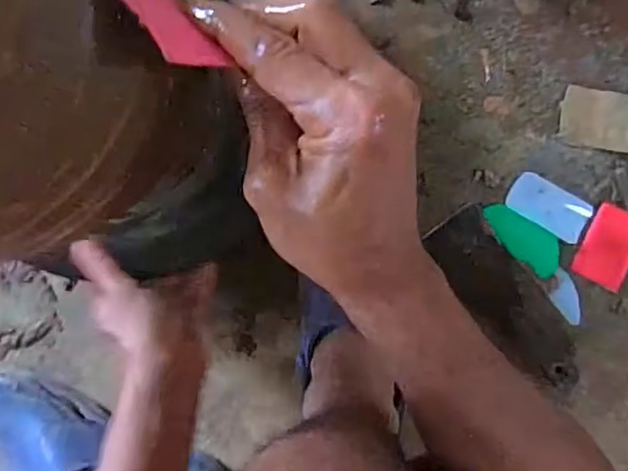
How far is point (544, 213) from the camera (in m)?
0.566
